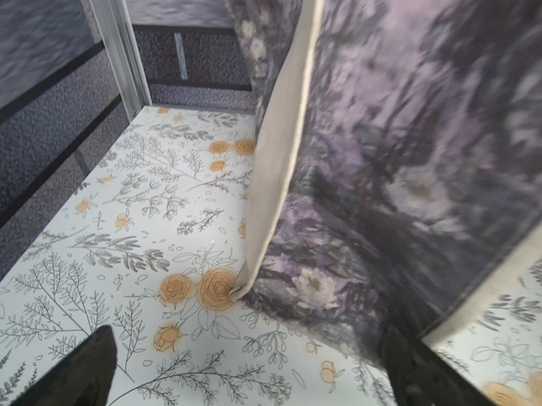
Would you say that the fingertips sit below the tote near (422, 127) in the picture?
Yes.
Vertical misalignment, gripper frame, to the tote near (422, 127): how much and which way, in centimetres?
Up 4.8 cm.
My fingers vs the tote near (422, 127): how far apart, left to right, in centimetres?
Right 8.8 cm.
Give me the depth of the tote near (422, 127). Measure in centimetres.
13.8 cm.
